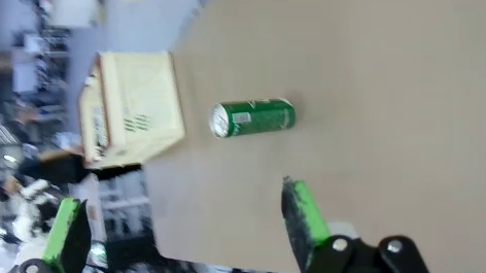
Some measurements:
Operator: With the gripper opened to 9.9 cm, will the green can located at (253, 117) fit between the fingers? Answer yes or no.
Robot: yes
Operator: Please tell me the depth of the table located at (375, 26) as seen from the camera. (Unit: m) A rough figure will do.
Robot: 0.43 m
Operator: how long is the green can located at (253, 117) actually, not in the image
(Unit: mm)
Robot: 138 mm
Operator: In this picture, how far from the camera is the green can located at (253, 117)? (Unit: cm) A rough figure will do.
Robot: 54 cm
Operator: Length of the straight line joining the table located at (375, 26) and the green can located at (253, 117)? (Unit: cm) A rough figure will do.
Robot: 22 cm
